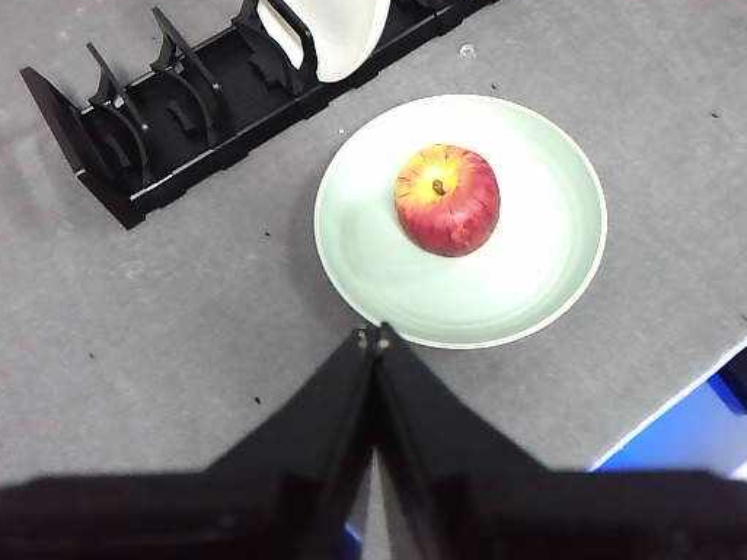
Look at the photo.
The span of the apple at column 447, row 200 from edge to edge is 6.7 cm.
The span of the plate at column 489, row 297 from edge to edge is 19.9 cm.
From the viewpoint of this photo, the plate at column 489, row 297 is 44.5 cm away.
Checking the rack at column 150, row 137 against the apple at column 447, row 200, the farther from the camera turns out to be the rack.
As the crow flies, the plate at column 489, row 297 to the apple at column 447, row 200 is 7.8 cm.
